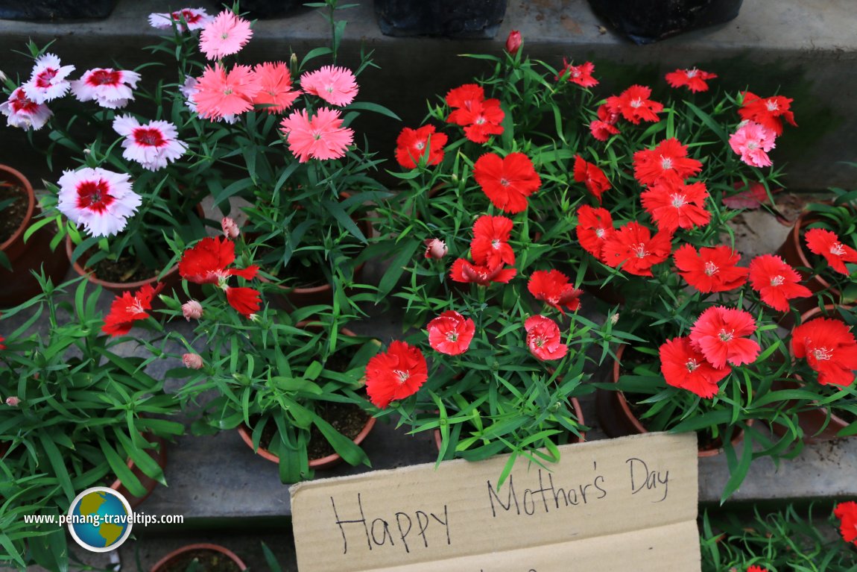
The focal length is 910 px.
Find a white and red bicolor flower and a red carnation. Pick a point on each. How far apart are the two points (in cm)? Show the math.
White and red bicolor flower: at (97, 200), depth ≈ 55.0 cm
Red carnation: at (710, 268), depth ≈ 53.2 cm
Difference in the image plane ≈ 36.7 cm
Depth difference = 55.0 − 53.2 = 1.8 cm
Distance = √(difference in the image plane² + depth difference²) = √(36.7² + 1.8²) = 36.7 cm
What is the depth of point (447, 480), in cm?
52.8
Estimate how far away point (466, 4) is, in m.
0.636
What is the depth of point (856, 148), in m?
0.741
